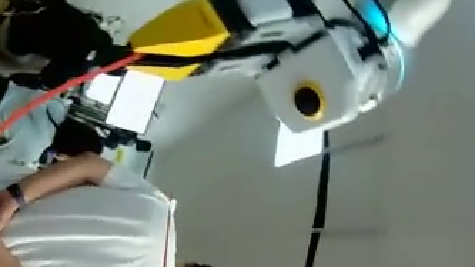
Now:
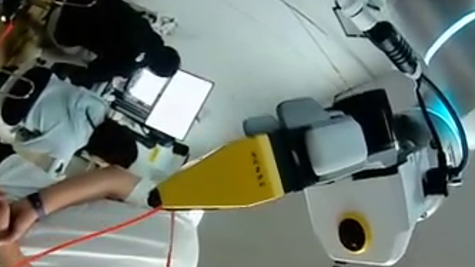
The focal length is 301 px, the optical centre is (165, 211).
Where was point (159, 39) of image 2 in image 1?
[107, 37]
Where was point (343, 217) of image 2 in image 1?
[296, 89]
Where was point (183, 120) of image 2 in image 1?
[141, 117]
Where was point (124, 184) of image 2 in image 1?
[98, 169]
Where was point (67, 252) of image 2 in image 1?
[49, 238]
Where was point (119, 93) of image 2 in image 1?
[75, 98]
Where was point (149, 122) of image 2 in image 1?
[108, 121]
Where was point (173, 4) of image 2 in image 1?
[116, 3]
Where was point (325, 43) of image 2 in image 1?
hidden
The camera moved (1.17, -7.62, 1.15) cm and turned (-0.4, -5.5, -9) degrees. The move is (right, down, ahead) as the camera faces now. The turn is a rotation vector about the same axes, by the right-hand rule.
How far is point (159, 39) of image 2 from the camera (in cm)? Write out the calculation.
Match in image 1: (107, 37)
Lens distortion: too large to triangulate
Depth ≈ 152.6 cm
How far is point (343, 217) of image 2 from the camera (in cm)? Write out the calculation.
Match in image 1: (296, 89)
Lens distortion: too large to triangulate
Depth ≈ 17.3 cm
